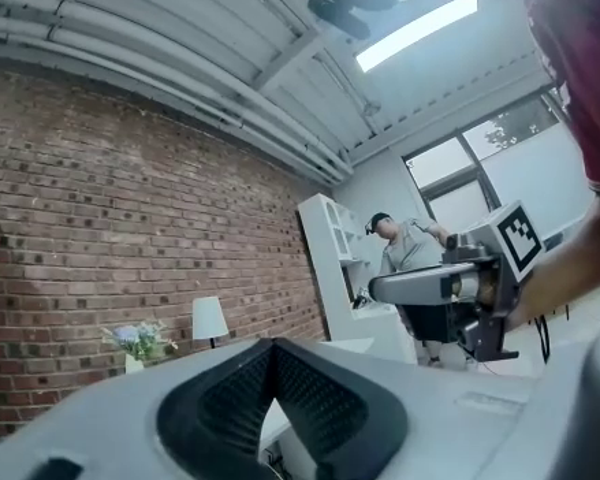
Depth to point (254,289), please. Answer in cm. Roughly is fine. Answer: ~131 cm.
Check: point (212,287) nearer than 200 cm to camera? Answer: Yep.
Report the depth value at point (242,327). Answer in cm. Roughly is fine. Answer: ~113 cm.
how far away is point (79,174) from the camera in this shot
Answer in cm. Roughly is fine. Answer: ~61 cm.
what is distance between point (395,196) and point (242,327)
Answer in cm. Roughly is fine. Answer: ~253 cm.
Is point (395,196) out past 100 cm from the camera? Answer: Yep.
